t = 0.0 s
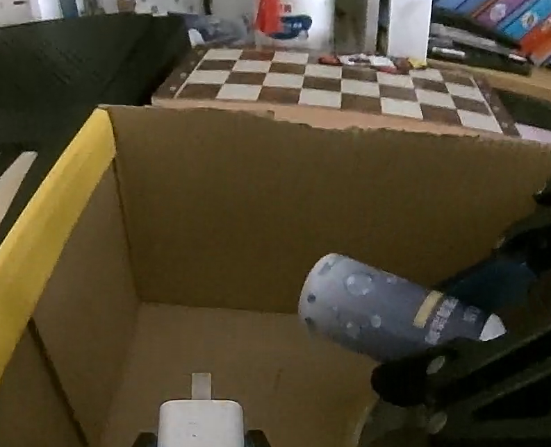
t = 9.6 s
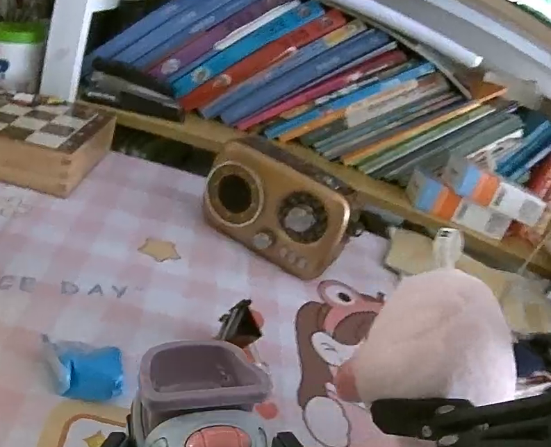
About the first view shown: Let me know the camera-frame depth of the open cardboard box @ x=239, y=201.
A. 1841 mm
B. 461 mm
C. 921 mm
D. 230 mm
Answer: D
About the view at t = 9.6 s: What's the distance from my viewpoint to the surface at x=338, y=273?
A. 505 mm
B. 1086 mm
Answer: A
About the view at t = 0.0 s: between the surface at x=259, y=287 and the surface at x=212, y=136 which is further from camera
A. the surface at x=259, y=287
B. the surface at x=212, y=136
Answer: A
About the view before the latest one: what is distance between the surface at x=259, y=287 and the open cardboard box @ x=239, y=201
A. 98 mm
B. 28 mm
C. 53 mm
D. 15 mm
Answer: C
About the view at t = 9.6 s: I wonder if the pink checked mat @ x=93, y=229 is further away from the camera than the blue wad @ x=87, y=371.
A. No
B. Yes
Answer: B
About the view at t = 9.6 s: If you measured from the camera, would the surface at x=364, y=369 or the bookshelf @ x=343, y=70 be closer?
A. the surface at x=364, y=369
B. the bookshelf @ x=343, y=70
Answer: A
